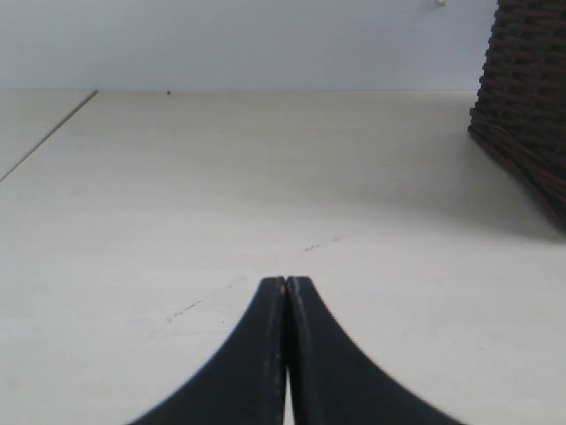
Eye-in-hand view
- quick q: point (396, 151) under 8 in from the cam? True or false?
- False
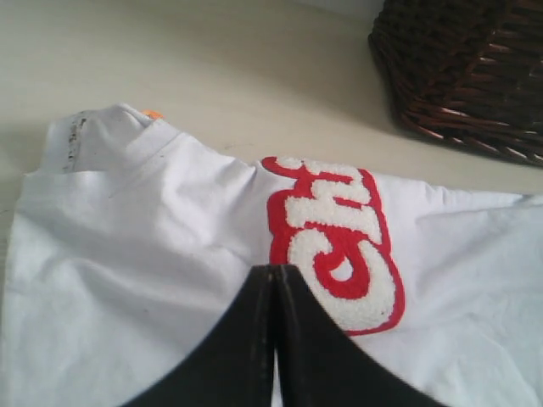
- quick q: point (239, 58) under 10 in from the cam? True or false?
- False
